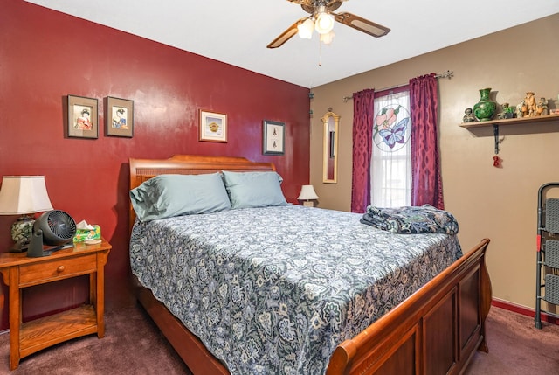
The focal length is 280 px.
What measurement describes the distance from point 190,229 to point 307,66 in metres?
2.54

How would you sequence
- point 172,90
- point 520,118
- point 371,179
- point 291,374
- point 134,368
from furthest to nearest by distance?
point 371,179, point 172,90, point 520,118, point 134,368, point 291,374

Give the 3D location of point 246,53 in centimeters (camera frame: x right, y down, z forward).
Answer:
(-36, -147, 310)

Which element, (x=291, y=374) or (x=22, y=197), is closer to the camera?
(x=291, y=374)

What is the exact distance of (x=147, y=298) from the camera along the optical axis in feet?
7.59

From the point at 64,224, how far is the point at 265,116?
254 centimetres

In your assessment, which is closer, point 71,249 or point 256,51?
point 71,249

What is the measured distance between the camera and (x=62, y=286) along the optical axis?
92.1 inches

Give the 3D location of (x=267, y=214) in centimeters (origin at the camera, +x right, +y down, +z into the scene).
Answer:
(-11, 25, 257)

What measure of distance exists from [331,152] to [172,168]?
2245 millimetres

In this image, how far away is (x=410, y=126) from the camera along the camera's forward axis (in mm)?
3219

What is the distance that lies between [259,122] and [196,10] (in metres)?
1.62

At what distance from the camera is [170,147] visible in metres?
2.98

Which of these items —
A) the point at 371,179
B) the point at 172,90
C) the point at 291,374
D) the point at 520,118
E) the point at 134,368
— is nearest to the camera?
the point at 291,374

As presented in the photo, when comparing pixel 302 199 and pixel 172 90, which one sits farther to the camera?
pixel 302 199

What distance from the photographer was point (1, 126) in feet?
6.85

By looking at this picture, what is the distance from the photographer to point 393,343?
102cm

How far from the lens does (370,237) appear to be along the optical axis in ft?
5.54

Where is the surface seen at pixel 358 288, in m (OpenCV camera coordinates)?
(0.28, 0.36, 1.01)

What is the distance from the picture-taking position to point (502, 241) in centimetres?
263

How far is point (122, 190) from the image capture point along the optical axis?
2664mm

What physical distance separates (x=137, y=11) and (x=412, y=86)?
2.78 metres

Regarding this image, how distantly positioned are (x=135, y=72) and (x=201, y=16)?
86 centimetres
